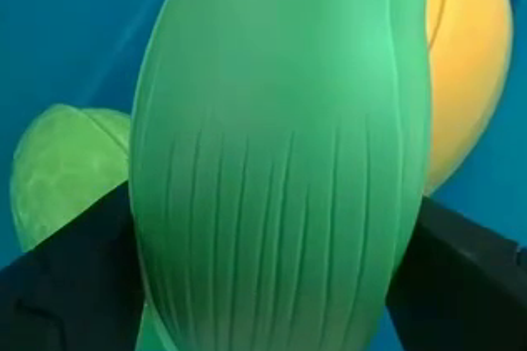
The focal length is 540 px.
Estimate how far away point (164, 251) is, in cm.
8.1
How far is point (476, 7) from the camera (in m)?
0.142
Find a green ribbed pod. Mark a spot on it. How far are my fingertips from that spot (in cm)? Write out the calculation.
Where the fingertips would meet: pixel (273, 202), depth ≈ 10.9 cm
Green ribbed pod: pixel (281, 122), depth ≈ 7.1 cm
Ahead = object depth - fingertip depth = 7.1 - 10.9 = -3.8 cm
Right of the fingertips ≈ -0.3 cm
Down from the fingertips ≈ -1.7 cm
Distance = √(ahead² + right² + down²) = √((-3.8)² + (-0.3)² + (-1.7)²) = 4.2 cm
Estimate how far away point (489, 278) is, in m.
0.067
